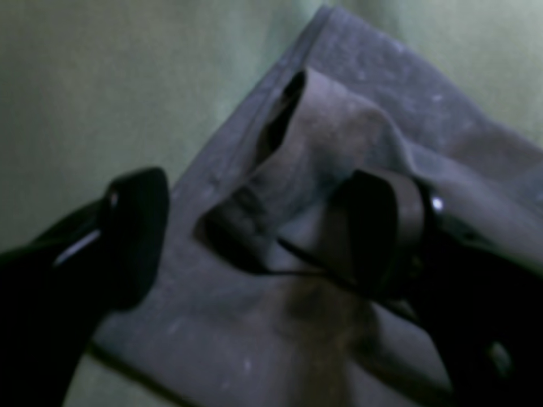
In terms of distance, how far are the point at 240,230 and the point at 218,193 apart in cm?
2.4

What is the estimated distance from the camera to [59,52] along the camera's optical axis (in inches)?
4.81

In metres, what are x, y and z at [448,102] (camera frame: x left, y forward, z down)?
(-0.079, 0.140, -0.045)

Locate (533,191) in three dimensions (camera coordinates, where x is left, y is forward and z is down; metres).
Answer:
(-0.116, 0.138, -0.005)

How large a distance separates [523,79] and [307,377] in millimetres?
170

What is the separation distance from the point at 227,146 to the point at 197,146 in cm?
1.2

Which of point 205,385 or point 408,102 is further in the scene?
point 408,102

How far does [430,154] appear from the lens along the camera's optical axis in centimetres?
13.2

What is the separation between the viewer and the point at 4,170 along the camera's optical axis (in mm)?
109

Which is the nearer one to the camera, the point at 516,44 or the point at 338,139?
the point at 338,139

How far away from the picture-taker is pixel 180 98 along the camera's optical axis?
125 mm

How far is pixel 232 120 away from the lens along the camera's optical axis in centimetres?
12.5

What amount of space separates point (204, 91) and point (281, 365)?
11.0 cm

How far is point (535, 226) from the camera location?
12.3 centimetres

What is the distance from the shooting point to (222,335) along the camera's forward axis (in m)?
0.10

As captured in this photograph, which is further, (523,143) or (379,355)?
(523,143)

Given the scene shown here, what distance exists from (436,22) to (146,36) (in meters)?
0.14

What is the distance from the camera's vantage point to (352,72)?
5.41 inches

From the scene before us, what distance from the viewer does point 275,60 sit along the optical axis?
5.30 inches

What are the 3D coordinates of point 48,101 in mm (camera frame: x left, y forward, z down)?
(87, 117, -40)

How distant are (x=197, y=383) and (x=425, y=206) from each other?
9.1cm
